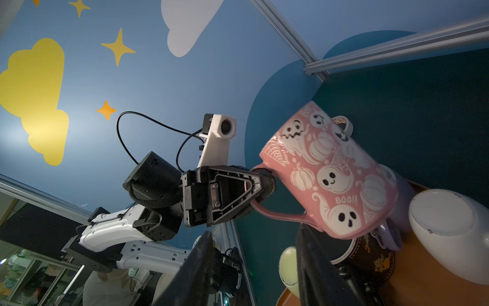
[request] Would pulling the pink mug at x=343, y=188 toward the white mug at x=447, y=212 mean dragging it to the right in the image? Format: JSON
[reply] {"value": "yes"}
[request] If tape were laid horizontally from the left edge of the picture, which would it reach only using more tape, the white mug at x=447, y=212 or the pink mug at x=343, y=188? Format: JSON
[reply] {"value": "the white mug"}
